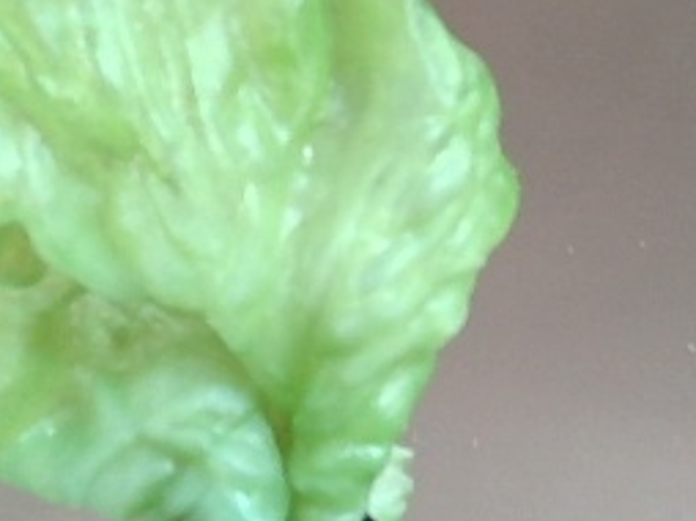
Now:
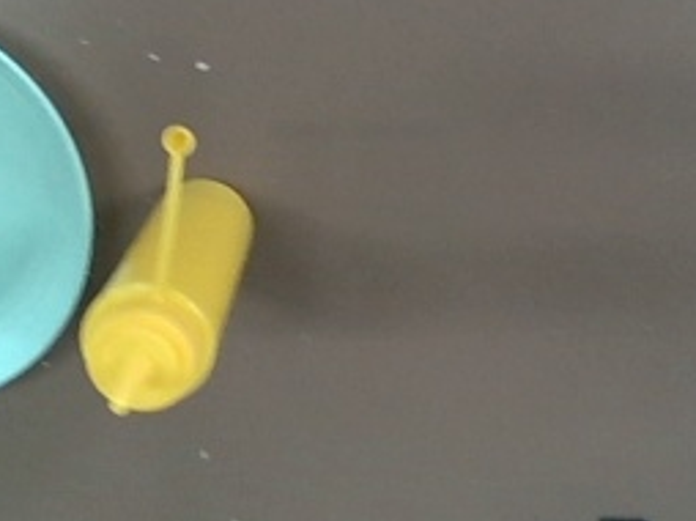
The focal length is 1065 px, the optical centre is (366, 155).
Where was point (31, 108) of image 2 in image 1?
out of view
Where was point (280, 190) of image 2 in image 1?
out of view
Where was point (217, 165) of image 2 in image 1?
out of view
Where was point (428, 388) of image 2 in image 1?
hidden
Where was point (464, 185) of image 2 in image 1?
hidden
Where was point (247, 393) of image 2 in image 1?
hidden
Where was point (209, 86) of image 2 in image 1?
out of view
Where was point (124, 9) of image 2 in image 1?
out of view
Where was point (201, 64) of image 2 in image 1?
out of view
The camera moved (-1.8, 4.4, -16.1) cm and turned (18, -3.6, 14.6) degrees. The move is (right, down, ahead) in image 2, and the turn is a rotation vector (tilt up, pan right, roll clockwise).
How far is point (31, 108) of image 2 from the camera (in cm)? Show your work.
Same point in image 1: out of view, so can't triangulate
Depth ≈ 48.5 cm
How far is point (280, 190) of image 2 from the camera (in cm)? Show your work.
Same point in image 1: out of view, so can't triangulate
Depth ≈ 51.1 cm
